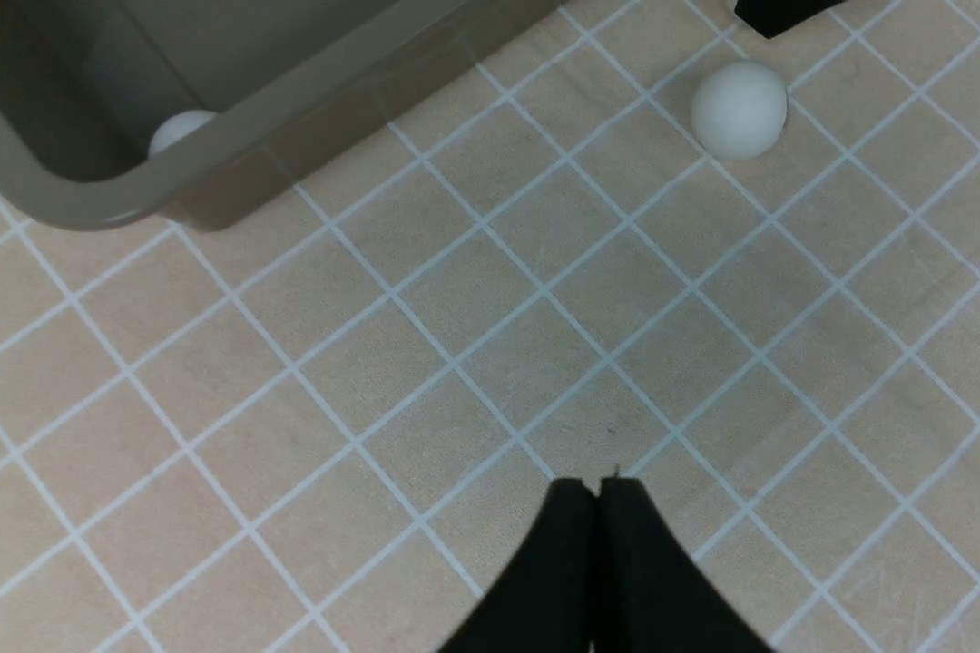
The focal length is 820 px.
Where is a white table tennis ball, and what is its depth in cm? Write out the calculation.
Position in the image: (741, 93)
Edges: (739, 61), (739, 159)
Apparent size = 159 - 61 = 98 px
Real size ~ 3.9 cm
Depth = focal length * real size / apparent size = 820 * 3.9 / 98 = 32.6 cm
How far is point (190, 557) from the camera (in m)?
0.298
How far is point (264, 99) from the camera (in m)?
0.254
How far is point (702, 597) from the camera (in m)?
0.084
